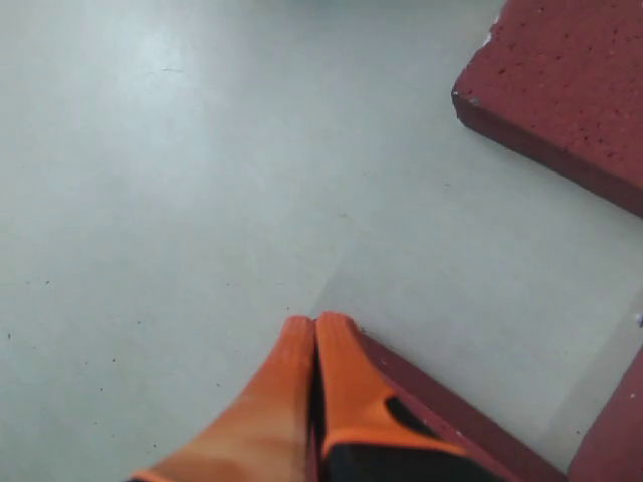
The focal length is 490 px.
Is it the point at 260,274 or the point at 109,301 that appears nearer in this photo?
the point at 260,274

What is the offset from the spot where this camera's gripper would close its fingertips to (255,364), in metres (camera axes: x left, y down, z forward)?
(0.037, 0.052, 0.170)

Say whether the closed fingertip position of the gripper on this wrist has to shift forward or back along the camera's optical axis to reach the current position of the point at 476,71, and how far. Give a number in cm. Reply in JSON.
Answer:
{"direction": "forward", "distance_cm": 9.4}

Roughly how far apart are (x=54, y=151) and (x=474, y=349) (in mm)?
308

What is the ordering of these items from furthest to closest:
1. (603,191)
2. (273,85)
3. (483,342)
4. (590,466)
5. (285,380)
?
(273,85), (483,342), (603,191), (590,466), (285,380)

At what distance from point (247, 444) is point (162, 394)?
0.886 feet

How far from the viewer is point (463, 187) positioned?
25.9 centimetres

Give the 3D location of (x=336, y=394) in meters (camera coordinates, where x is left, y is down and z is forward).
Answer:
(-0.003, 0.029, 0.082)

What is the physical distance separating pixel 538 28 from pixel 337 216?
5.26 inches

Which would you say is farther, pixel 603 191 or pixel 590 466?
pixel 603 191

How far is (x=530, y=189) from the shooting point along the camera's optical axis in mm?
248

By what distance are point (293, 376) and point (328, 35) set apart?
24.6cm

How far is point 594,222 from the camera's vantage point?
0.24 meters

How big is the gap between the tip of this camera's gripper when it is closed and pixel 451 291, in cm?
15.2

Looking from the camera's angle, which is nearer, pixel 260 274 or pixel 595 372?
pixel 595 372

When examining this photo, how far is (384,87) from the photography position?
0.28 metres

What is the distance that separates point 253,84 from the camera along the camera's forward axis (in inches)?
12.03

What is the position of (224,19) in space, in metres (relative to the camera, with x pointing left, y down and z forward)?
(0.061, -0.128, 0.317)

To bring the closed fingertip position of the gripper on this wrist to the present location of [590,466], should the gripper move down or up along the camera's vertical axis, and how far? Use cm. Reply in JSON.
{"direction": "down", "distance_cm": 6.8}

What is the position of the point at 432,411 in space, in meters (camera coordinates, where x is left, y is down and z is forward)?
(-0.047, 0.080, 0.208)

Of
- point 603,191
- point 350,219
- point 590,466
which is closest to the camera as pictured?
point 590,466

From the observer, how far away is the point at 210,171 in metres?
0.31

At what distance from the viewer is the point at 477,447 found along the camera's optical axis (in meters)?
0.20

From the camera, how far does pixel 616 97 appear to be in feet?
0.64

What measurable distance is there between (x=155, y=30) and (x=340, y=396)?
1.042ft

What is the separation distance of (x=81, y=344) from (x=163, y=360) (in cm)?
6.5

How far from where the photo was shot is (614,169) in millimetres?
194
